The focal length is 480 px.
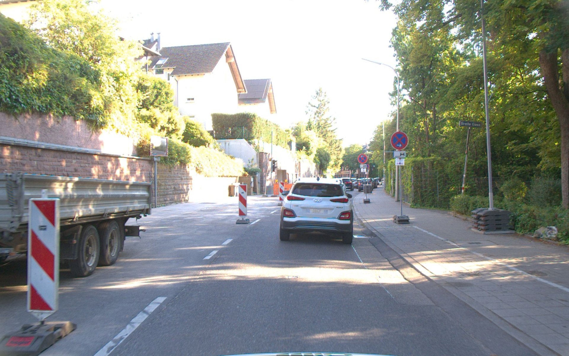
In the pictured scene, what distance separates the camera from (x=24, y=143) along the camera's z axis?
14.8 meters

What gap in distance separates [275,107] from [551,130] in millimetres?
62505

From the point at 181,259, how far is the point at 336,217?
3739mm

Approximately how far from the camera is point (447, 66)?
26.5 metres

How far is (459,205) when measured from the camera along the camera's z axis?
17.6 meters

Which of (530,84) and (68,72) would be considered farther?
(68,72)

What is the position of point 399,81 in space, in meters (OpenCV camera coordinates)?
(7.42, -5.96, 32.02)

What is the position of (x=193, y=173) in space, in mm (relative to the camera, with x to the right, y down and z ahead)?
(-6080, -86, 30346)

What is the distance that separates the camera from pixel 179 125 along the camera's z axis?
38010mm

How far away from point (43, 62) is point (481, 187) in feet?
71.7

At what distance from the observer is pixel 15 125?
1442cm

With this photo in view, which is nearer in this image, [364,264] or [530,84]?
[364,264]

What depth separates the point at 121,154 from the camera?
72.3ft

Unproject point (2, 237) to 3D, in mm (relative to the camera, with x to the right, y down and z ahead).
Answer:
(-3147, 651, 5262)

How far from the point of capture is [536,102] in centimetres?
1414

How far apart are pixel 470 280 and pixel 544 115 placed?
362 inches

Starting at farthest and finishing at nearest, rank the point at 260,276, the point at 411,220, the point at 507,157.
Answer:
the point at 507,157 → the point at 411,220 → the point at 260,276

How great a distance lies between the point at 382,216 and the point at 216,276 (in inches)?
472

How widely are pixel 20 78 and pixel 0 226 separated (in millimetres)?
11065

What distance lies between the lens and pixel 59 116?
16.7 meters

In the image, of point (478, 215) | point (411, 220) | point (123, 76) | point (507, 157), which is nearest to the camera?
point (478, 215)

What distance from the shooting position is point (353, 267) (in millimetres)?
8632

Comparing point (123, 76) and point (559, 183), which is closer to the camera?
point (559, 183)
